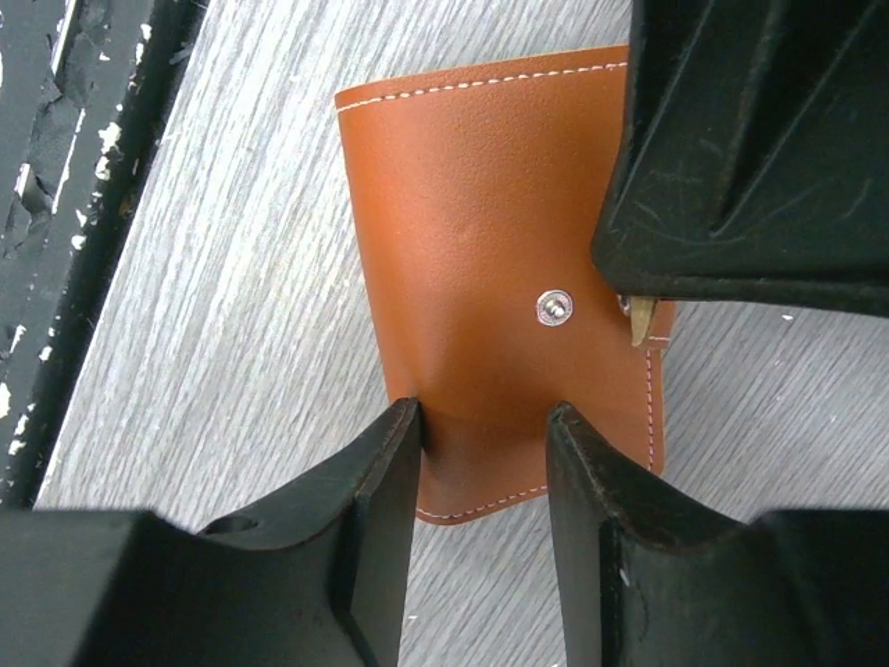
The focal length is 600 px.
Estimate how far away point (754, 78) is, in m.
0.072
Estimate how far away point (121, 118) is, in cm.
15.2
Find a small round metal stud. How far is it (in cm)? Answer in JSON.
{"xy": [554, 305], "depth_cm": 13.5}
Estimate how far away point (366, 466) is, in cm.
9.8
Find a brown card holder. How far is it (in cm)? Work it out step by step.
Location: (481, 145)
Endpoints: (477, 65), (544, 440)
Size in pixels = √((544 - 477)² + (440 - 65)²) = 381 px
Real size ≈ 8.5 cm
Depth = focal length · real size / size in pixels = 600 · 8.5 / 381 = 13.4 cm
